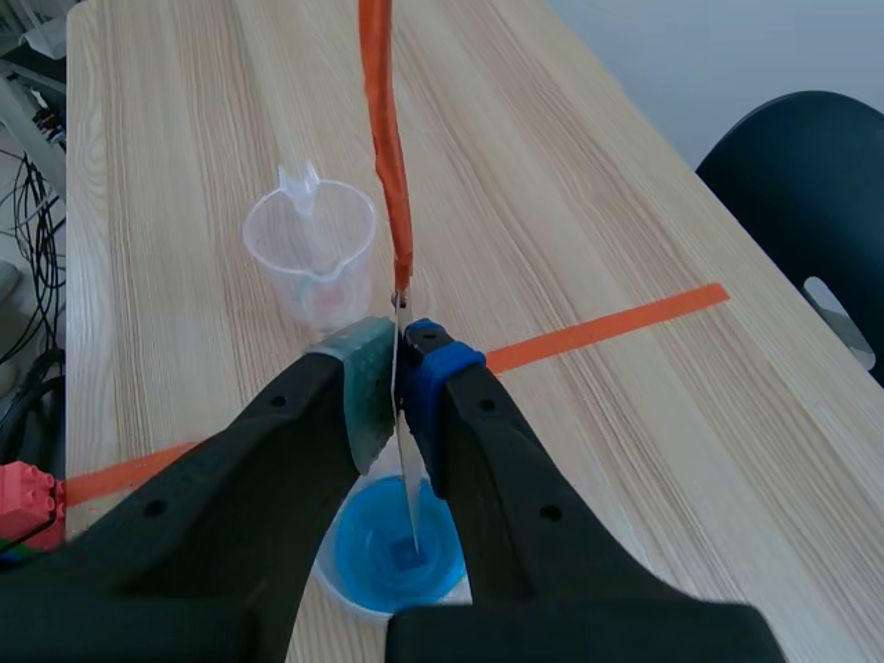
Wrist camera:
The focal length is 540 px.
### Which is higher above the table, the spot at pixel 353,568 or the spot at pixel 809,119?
The spot at pixel 809,119 is higher.

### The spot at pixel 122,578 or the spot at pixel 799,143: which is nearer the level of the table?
It's the spot at pixel 799,143.

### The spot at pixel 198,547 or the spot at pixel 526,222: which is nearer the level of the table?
It's the spot at pixel 526,222.

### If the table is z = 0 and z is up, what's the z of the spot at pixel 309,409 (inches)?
It's 11.5 inches up.

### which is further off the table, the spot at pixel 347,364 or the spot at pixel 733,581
It's the spot at pixel 347,364.

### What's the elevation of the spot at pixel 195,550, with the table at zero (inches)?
It's 12.1 inches up.

